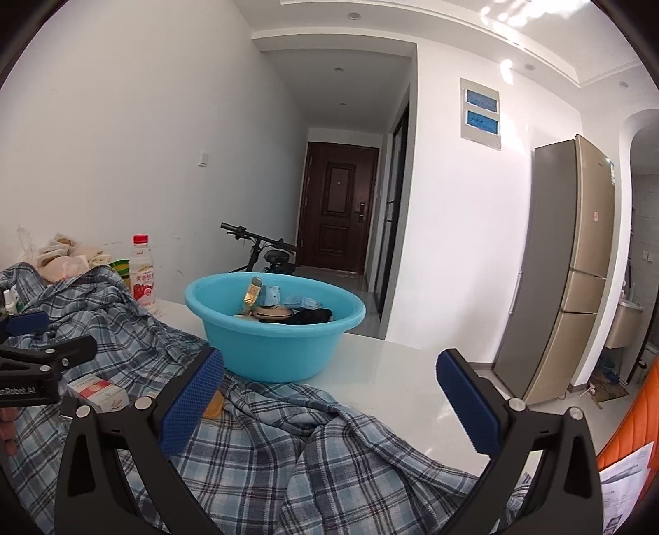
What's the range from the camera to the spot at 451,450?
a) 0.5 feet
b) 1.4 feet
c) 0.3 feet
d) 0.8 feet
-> d)
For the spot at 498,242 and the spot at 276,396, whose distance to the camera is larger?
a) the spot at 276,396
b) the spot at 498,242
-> b)
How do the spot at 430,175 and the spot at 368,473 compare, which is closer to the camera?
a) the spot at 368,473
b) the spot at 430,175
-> a)
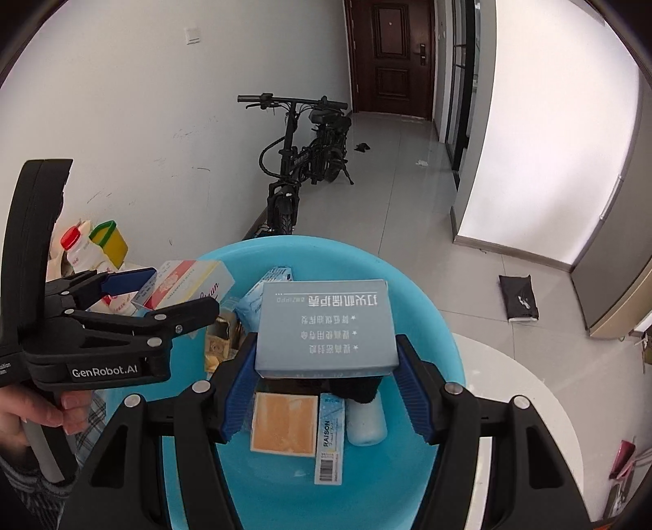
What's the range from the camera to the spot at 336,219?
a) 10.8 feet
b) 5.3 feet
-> b)
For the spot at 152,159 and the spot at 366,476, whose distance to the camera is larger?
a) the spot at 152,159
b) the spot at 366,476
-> a)
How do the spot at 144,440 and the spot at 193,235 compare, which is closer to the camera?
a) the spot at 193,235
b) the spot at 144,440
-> b)
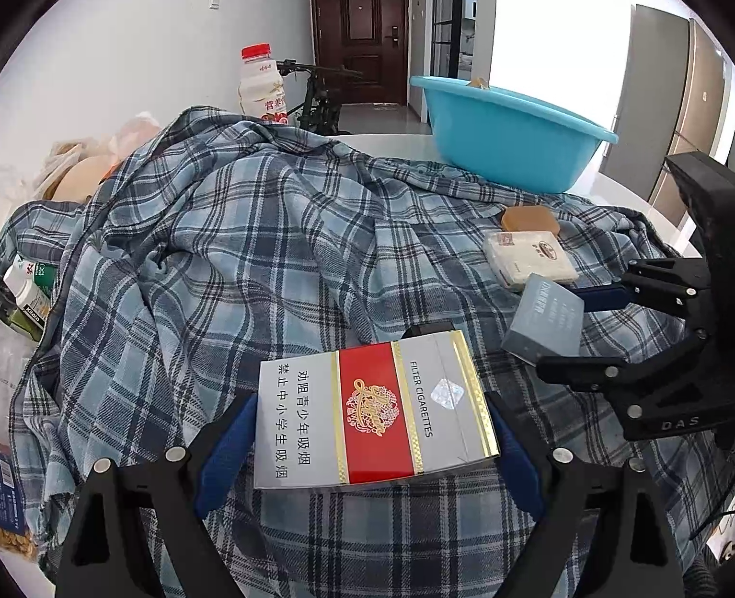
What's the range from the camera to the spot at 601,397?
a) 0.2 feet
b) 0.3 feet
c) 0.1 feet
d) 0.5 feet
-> d)
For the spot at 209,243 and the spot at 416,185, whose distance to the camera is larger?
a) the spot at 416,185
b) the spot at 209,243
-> a)
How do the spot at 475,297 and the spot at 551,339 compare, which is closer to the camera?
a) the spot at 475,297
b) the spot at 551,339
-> b)
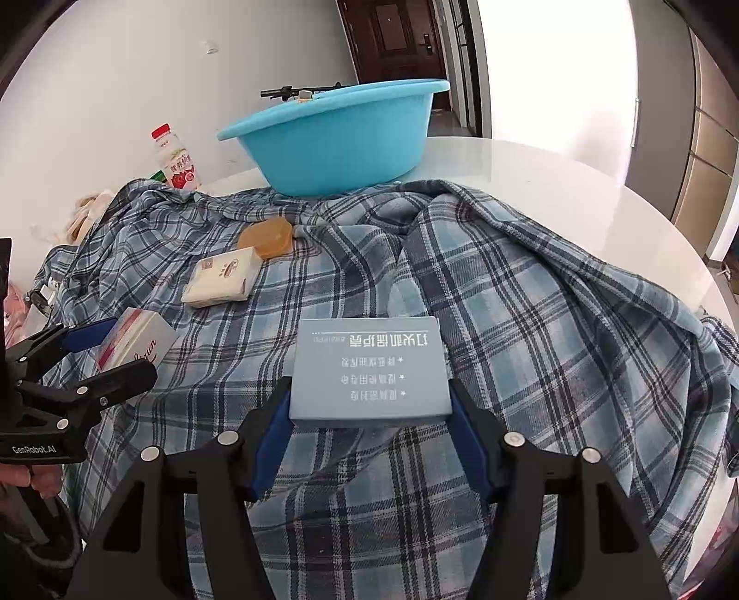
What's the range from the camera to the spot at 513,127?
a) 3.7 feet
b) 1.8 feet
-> a)
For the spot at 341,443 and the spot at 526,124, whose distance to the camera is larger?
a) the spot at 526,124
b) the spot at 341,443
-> a)
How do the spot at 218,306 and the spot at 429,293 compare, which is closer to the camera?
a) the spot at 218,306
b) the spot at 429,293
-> b)
